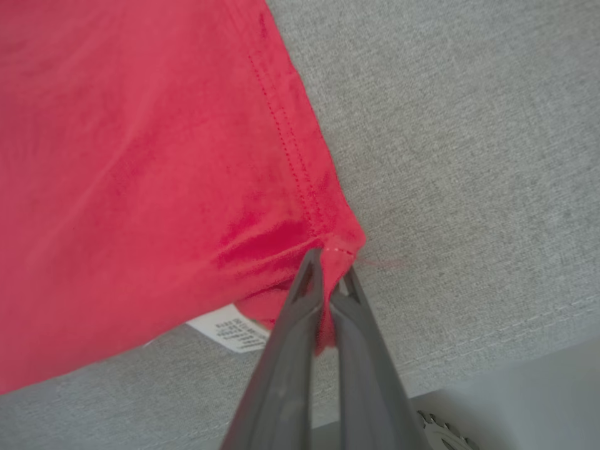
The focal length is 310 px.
Operator: Quick one: depth of pixel (418,219)?
a. 5.5 cm
b. 12.0 cm
c. 26.1 cm
Robot: b.
Operator: State how much farther from the camera pixel (94,395) is than pixel (514,45).
a. 4.0 cm
b. 6.0 cm
Robot: a.
Operator: what depth is pixel (455,229) at
a. 18.8 cm
b. 11.7 cm
c. 7.3 cm
Robot: b.
Operator: which one is more distant pixel (342,112) or pixel (30,289)
a. pixel (342,112)
b. pixel (30,289)
Robot: b.
Operator: Tell me how far into the scene pixel (371,174) sits, measured from the camera.
a. 20.0 cm
b. 12.4 cm
c. 32.0 cm
Robot: b.
